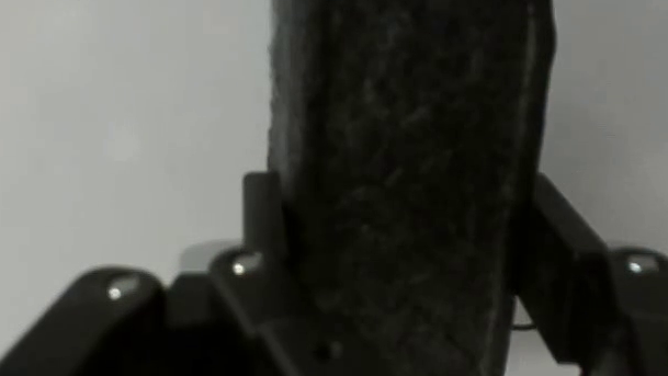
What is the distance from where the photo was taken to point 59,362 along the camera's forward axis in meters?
0.099

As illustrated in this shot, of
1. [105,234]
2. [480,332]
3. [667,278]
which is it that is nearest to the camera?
[667,278]

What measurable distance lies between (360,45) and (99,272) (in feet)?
0.193

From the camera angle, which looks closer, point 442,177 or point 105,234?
point 442,177

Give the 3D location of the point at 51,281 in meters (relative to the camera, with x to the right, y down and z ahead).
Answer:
(-0.094, 0.031, 0.262)

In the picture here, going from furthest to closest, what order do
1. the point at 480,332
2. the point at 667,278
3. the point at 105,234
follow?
1. the point at 105,234
2. the point at 480,332
3. the point at 667,278

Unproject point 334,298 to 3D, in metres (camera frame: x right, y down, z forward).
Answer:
(0.000, 0.021, 0.154)

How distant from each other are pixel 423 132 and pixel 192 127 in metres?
0.126

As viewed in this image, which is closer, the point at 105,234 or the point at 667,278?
the point at 667,278

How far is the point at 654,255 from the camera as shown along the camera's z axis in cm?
13.5

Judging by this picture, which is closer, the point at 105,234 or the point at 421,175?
the point at 421,175

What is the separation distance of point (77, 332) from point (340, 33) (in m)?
0.067

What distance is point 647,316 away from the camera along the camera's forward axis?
11.2 centimetres

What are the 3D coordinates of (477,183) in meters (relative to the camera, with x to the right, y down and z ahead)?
(0.026, -0.001, 0.150)

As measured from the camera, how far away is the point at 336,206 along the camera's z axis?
14.8 cm

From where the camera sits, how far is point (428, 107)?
14.5 cm

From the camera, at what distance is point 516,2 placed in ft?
0.465

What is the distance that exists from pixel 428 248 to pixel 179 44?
0.132 meters

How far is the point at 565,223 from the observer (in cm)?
14.8

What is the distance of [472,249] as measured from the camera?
0.154 metres

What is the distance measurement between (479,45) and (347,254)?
0.147ft

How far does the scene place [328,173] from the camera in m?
0.146
